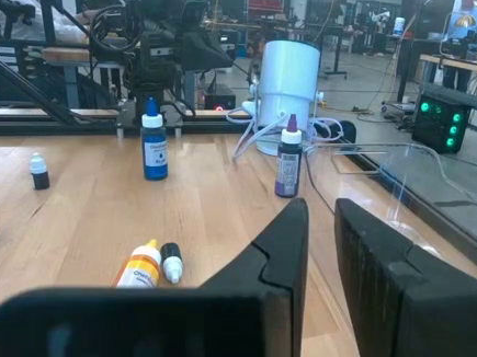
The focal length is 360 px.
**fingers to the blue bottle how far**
447 millimetres away.

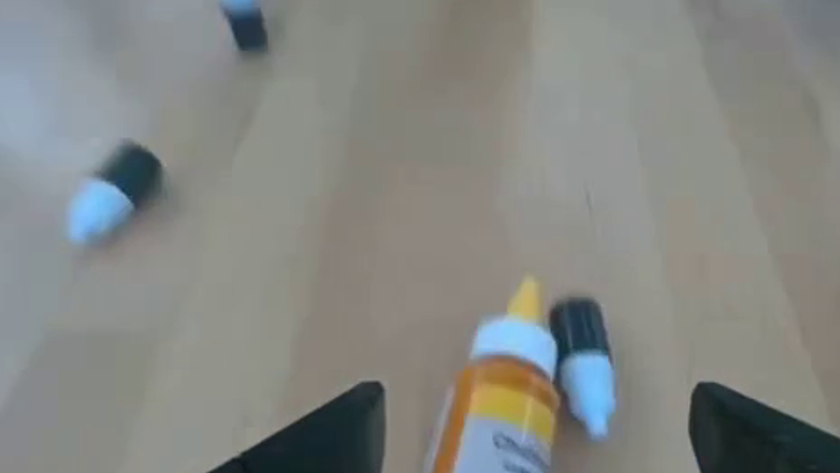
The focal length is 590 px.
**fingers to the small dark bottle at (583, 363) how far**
88 millimetres away.

